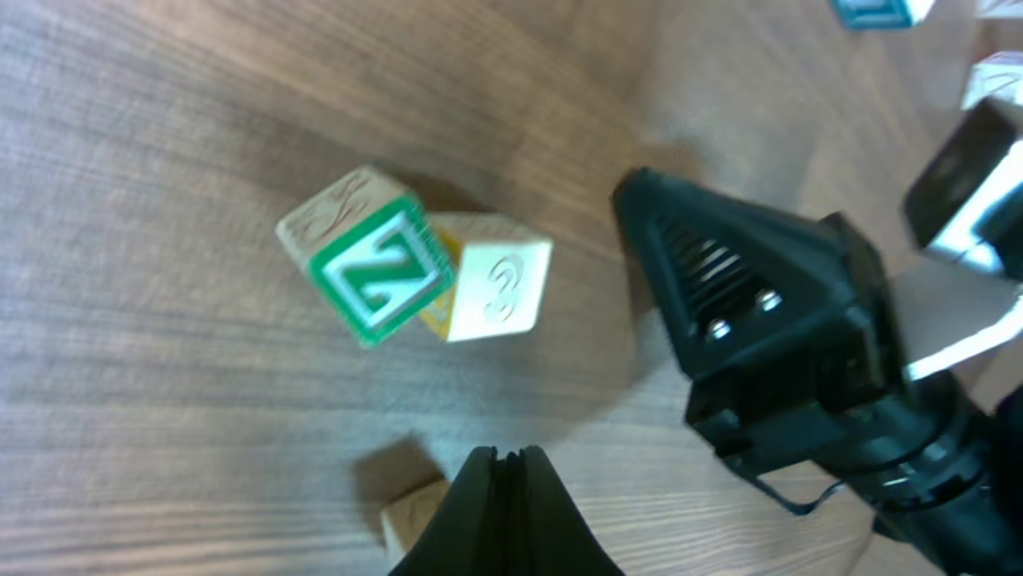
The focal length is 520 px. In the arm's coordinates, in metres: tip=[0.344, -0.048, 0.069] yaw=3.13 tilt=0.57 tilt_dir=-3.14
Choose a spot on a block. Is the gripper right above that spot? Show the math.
Block: at (357, 237)
Spot straight below the gripper: (399, 340)
Gap right in the image ≈ -0.008 m
Gap up in the image ≈ 0.031 m
Image right, in the arm's axes = (cos(yaw), sin(yaw)) = (cos(3.13), sin(3.13)) = (-1.000, 0.012)
Image up, in the arm's axes = (-sin(yaw), cos(yaw)) = (-0.012, -1.000)
Move = gap right · image right + gap up · image up = -0.008 · (-1.000, 0.012) + 0.031 · (-0.012, -1.000) = (0.008, -0.031) m
New position = tip + move = (0.344, -0.048) + (0.008, -0.031) = (0.352, -0.079) m
Length of the move = √(0.008² + (-0.031)²) = 0.032 m
Lined up (within 0.02 m)? 0.032 ≥ 0.02, so no
